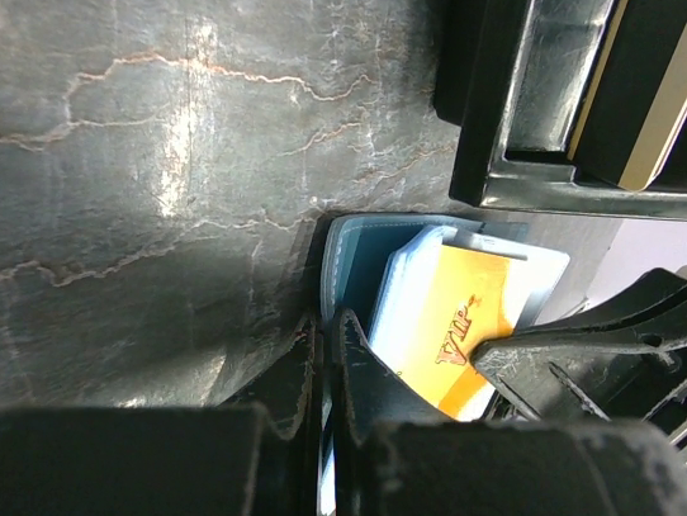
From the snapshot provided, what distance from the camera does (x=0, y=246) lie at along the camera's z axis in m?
0.073

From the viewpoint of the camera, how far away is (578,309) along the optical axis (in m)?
0.721

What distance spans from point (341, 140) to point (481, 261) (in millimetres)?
90

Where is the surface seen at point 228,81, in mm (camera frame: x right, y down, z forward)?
(-21, -33, 92)

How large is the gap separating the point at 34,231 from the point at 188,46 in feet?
0.128

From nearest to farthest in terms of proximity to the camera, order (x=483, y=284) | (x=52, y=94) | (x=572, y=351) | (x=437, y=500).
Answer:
(x=437, y=500), (x=52, y=94), (x=483, y=284), (x=572, y=351)

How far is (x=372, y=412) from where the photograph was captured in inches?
3.01

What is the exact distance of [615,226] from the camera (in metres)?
0.649

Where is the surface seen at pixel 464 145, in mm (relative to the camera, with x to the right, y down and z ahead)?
(29, -27, 121)

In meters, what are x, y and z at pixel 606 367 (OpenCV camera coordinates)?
(0.120, 0.050, 0.228)

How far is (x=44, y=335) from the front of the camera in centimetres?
8.5

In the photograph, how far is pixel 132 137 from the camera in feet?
0.268

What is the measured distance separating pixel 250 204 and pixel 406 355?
0.098m

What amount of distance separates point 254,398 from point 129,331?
3.4 cm

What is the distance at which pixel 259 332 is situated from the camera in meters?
0.134

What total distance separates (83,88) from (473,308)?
163 millimetres

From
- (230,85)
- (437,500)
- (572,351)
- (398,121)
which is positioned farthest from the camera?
(572,351)

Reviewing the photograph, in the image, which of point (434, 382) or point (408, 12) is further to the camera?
point (434, 382)

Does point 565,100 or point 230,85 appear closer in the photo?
point 230,85

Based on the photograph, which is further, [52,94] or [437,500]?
[52,94]

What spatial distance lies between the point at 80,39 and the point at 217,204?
4.1cm

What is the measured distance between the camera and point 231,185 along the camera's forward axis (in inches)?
4.07

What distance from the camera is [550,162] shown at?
0.396 feet
